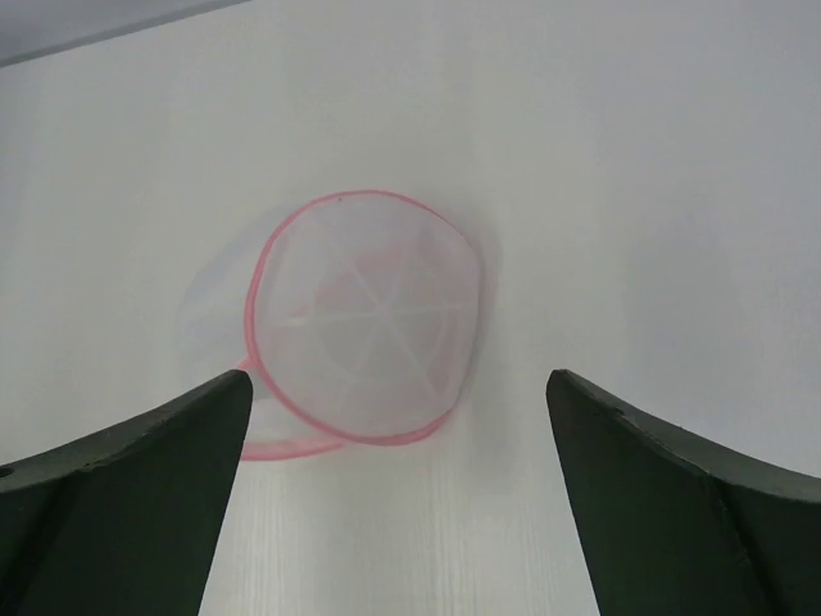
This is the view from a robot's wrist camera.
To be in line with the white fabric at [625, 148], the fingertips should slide 16.1 centimeters right.
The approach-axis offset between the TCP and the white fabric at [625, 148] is 24.5 centimeters.
